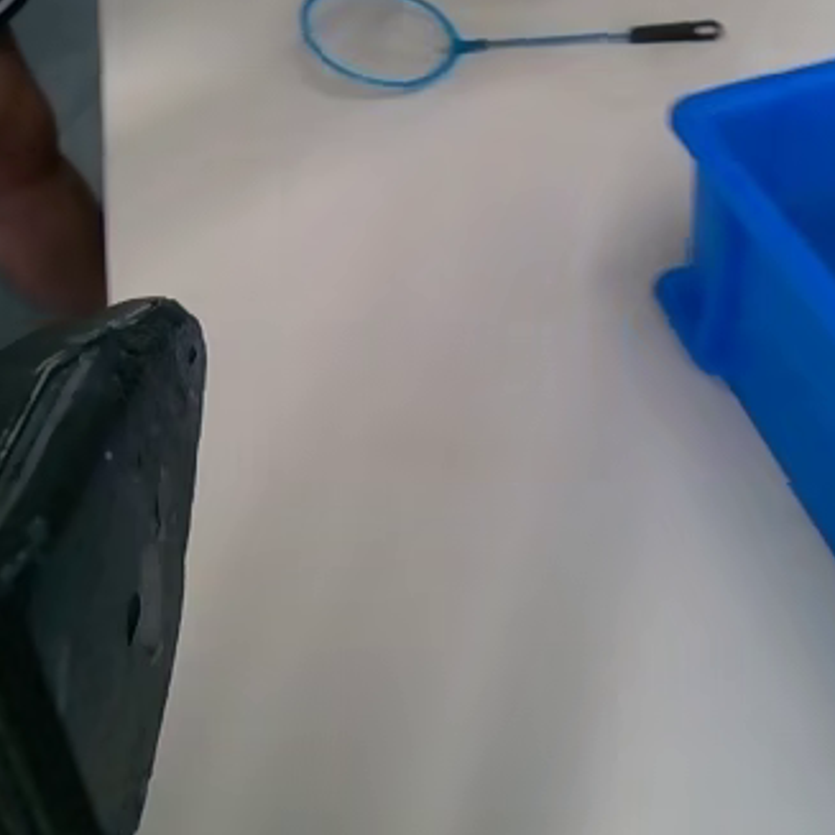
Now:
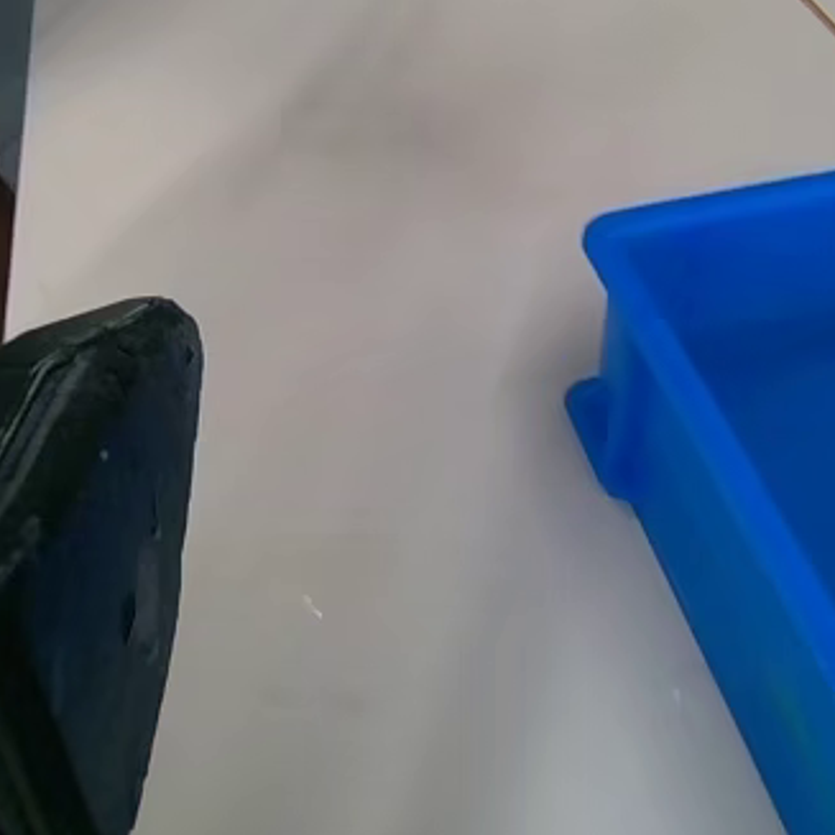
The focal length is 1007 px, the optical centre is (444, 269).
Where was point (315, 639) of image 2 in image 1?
[433, 527]
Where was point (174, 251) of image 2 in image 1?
[260, 183]
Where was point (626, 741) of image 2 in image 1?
[744, 603]
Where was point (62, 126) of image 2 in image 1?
[139, 75]
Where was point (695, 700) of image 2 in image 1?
[808, 563]
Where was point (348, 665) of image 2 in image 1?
[468, 549]
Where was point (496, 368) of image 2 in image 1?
[584, 271]
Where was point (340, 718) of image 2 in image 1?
[465, 597]
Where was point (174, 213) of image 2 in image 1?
[256, 148]
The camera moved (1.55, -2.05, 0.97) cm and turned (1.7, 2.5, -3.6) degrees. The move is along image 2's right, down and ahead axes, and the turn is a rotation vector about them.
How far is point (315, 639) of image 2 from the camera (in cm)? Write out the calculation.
In image 1: (433, 527)
Lens distortion: small
With the camera's turn undone = (433, 527) rotated by (-1.7, -2.5, 3.6) degrees = (371, 557)
Disparity in y = 557 - 639 = -82 px
Pixels from centre = 557 - 269 = 288 px
Depth = (focal length * move down - pixels from centre * move ahead) / disparity = (1007 * (-2.05) - 288 * 0.97) / (-82) = (-2064.35 - 279.36) / (-82) = -2343.71 / (-82) = 28.6 cm
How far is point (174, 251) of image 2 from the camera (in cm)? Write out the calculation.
In image 1: (260, 183)
Lens distortion: small
With the camera's turn undone = (260, 183) rotated by (-1.7, -2.5, 3.6) degrees = (220, 200)
Disparity in y = 200 - 251 = -51 px
Pixels from centre = 200 - 269 = -69 px
Depth = (focal length * move down - pixels from centre * move ahead) / disparity = (1007 * (-2.05) - (-69) * 0.97) / (-51) = (-2064.35 - (-66.93)) / (-51) = -1997.42 / (-51) = 39.2 cm
